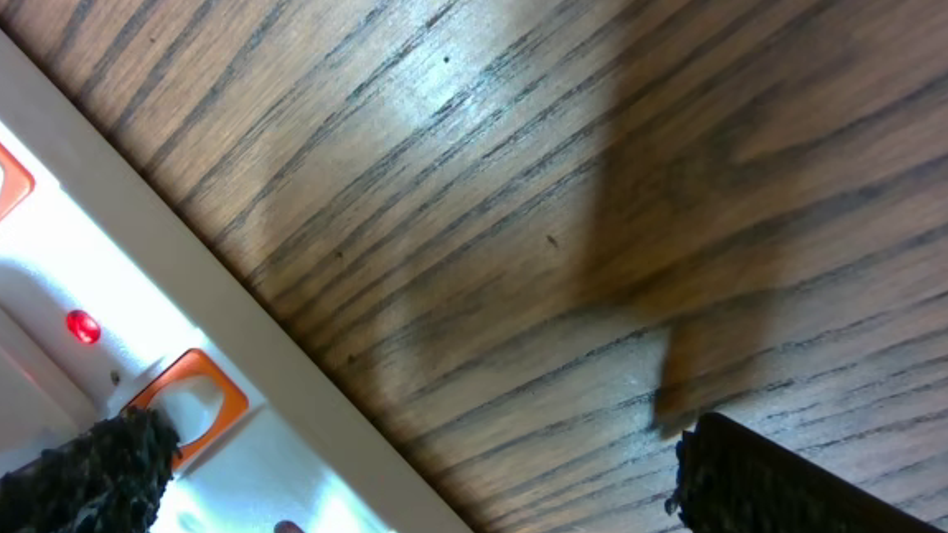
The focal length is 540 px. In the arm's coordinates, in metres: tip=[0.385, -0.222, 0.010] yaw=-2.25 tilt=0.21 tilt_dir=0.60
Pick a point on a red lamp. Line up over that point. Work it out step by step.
Red lamp: pixel (79, 327)
Going straight down, the gripper lands at: (448, 381)
Error right in the picture ≈ -0.063 m
Error up in the picture ≈ 0.018 m
Picture right, in the arm's axes = (cos(yaw), sin(yaw)) = (cos(-2.25), sin(-2.25)) = (-0.628, -0.778)
Picture up, in the arm's axes = (-sin(yaw), cos(yaw)) = (0.778, -0.628)
Move = error right · picture right + error up · picture up = -0.063 · (-0.628, -0.778) + 0.018 · (0.778, -0.628) = (0.054, 0.038) m
New position = tip + move = (0.385, -0.222) + (0.054, 0.038) = (0.439, -0.184) m
Length of the move = √(0.054² + 0.038²) = 0.066 m
Lined up to begin with (within 0.02 m)? 0.066 ≥ 0.02, so no
